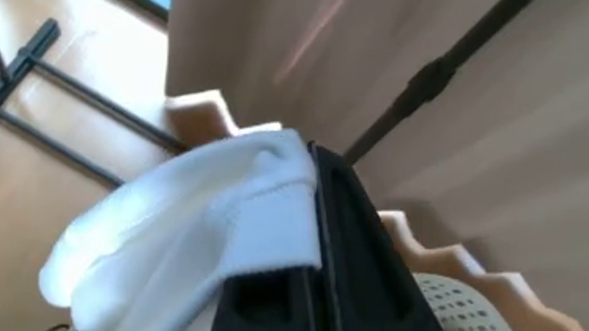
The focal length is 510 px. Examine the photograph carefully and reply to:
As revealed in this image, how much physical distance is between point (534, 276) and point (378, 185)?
45.0 cm

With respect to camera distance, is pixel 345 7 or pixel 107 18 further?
pixel 107 18

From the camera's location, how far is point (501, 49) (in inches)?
29.75

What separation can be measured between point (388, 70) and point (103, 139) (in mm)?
751

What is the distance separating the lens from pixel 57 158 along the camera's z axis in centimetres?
122.5

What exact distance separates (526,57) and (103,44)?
1056 millimetres

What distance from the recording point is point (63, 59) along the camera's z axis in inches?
51.73

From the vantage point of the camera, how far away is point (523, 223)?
1103 mm

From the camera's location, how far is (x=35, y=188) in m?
1.19

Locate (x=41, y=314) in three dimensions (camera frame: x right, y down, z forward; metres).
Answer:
(-0.565, 0.332, 1.099)

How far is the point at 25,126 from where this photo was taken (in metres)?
1.22

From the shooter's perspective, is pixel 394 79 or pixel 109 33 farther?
pixel 109 33

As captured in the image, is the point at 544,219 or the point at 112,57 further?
the point at 112,57

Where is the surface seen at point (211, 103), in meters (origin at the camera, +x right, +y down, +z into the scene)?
(-0.226, -0.169, 1.394)

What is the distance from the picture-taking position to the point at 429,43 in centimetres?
80.8

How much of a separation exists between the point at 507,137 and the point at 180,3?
0.65m

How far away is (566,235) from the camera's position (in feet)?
3.50

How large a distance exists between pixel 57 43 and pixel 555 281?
1.39 meters

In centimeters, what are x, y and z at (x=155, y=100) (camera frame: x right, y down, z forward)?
(-37.1, -17.3, 134.9)

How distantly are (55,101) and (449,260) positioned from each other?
111.7 centimetres

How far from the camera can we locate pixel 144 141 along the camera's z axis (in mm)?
1303
